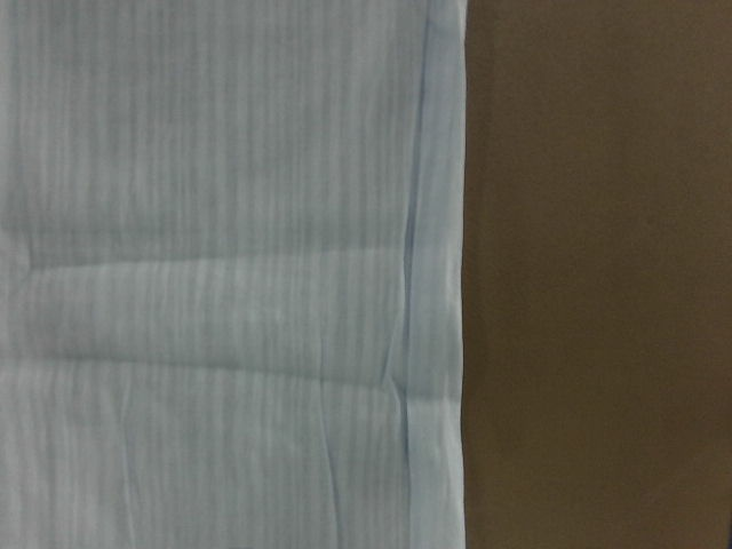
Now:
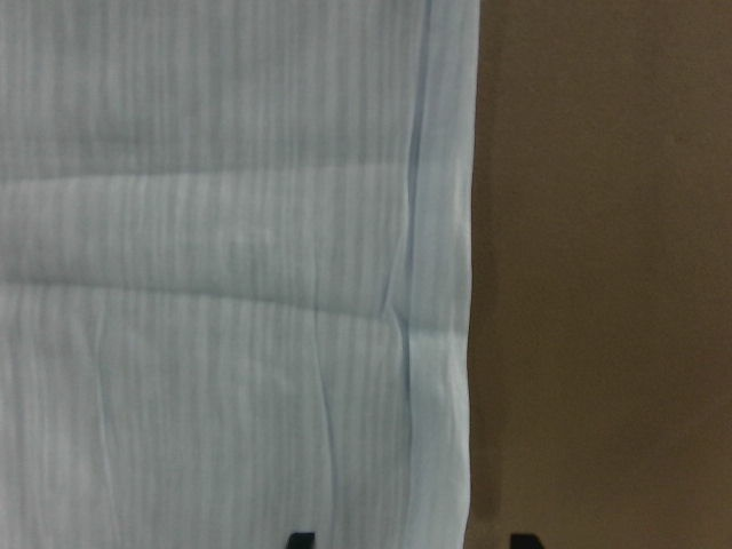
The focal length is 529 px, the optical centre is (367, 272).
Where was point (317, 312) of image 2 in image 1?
[322, 383]
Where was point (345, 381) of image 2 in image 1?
[349, 445]
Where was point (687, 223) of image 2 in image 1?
[661, 296]
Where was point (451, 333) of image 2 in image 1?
[445, 400]
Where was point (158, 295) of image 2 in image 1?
[179, 369]
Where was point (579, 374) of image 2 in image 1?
[564, 436]
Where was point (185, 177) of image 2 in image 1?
[204, 263]
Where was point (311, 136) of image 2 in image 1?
[317, 225]
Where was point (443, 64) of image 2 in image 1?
[434, 160]
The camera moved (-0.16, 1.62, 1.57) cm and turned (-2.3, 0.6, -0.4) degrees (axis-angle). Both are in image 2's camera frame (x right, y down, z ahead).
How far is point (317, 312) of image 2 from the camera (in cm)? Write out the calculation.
Match in image 1: (322, 383)
Lens distortion: small
With the camera's turn undone = (322, 383) rotated by (2.3, -0.6, 0.4) degrees = (316, 361)
Disparity in y = 361 - 312 = 49 px
Pixels from centre = 361 - 272 = 89 px
Depth = (focal length * move down - pixels from centre * move ahead) / disparity = (529 * 1.62 - 89 * 1.57) / 49 = (856.98 - 139.73) / 49 = 717.25 / 49 = 14.6 cm
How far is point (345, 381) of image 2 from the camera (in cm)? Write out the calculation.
Match in image 1: (349, 445)
Lens distortion: small
With the camera's turn undone = (349, 445) rotated by (2.3, -0.6, 0.4) degrees = (343, 422)
Disparity in y = 422 - 381 = 41 px
Pixels from centre = 422 - 272 = 150 px
Depth = (focal length * move down - pixels from centre * move ahead) / disparity = (529 * 1.62 - 150 * 1.57) / 41 = (856.98 - 235.5) / 41 = 621.48 / 41 = 15.2 cm
